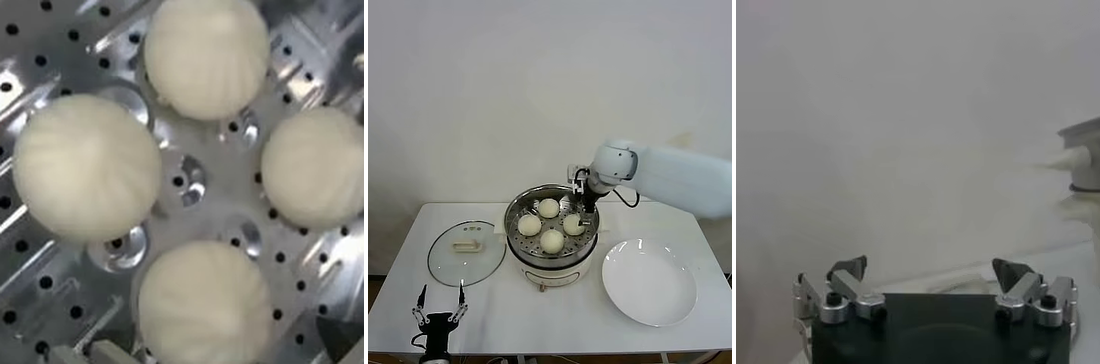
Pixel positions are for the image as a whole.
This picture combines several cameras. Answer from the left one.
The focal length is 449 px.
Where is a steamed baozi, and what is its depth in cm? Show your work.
Location: (205, 48)
Edges: (144, 51), (269, 51)
Span in the image = 269 - 144 = 125 px
Physical span ≈ 6.8 cm
Depth = focal length * physical span / span in the image = 449 * 6.8 / 125 = 24.4 cm
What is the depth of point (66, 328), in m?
0.240
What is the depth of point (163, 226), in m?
0.263
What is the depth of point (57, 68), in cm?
25.3
